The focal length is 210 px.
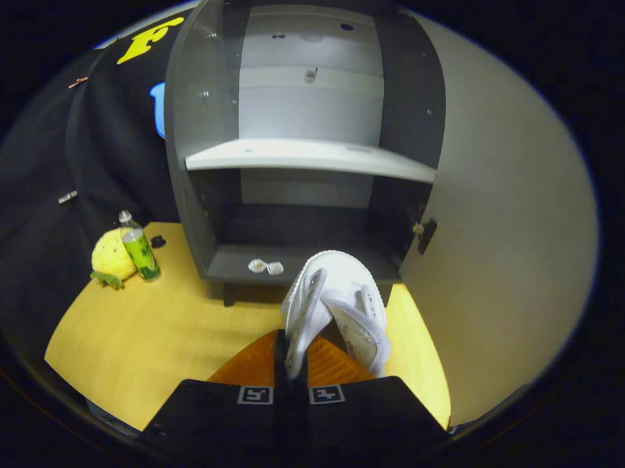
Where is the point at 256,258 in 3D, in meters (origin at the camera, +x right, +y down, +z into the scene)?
(-0.092, 0.046, 0.338)

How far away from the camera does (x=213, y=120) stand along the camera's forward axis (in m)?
0.278

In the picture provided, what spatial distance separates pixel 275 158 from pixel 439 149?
22.5 cm

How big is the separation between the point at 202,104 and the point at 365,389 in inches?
14.90

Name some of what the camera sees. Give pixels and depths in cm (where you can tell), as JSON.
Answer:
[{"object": "wooden floor", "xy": [156, 331], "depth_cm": 28.4}, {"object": "yellow plush toy", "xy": [112, 258], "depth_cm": 33.2}, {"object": "green-labelled bottle", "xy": [139, 247], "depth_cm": 34.1}, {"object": "shoe cabinet", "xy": [306, 162], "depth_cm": 23.5}, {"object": "white shoe", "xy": [335, 305]}]

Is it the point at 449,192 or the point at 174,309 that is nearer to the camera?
the point at 449,192

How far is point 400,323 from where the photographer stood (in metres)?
0.368

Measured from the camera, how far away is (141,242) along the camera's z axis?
1.129 ft

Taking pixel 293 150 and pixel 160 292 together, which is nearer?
pixel 293 150

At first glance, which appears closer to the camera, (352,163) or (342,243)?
(352,163)

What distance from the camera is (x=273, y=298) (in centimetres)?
40.5

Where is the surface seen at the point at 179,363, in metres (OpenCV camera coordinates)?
(-0.218, 0.251, 0.241)

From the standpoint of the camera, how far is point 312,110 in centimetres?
42.1

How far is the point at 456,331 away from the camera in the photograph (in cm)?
18.0

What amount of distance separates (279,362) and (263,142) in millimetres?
396

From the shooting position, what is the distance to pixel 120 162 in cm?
50.1

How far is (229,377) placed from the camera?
2.91 inches

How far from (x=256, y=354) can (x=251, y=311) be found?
0.298 metres
